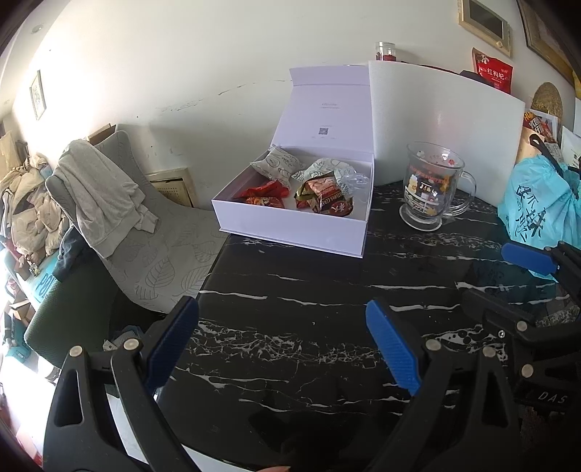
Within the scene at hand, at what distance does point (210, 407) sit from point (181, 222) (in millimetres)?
821

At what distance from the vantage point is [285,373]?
0.600 feet

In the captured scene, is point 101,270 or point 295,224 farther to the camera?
point 101,270

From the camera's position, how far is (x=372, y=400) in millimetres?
148

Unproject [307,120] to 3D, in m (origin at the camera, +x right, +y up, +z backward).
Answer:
(0.053, 0.253, -0.458)

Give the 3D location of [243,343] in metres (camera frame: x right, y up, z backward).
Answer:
(-0.042, -0.116, -0.212)

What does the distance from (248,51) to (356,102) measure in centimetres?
39.7

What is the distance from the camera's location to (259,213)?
0.978 ft

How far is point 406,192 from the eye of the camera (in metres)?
0.293

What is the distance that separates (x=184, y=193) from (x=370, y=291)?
3.039 feet

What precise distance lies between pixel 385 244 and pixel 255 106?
2.005 ft

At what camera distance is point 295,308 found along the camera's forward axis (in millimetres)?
239

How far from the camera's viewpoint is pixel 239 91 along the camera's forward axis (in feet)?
2.048

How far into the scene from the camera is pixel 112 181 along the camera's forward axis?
2.055ft

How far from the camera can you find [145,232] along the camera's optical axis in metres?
0.742

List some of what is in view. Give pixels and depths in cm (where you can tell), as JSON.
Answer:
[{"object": "white board", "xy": [443, 119], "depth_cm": 30.9}, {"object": "blue plastic bag", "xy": [537, 203]}, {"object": "printed glass mug", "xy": [430, 185]}, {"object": "grey chair", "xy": [144, 235], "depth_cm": 73.4}, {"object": "black marble table", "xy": [308, 309], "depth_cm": 23.5}, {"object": "white gift box", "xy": [290, 227], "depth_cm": 29.2}]

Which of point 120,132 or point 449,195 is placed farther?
point 120,132

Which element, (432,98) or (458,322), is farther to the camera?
(432,98)
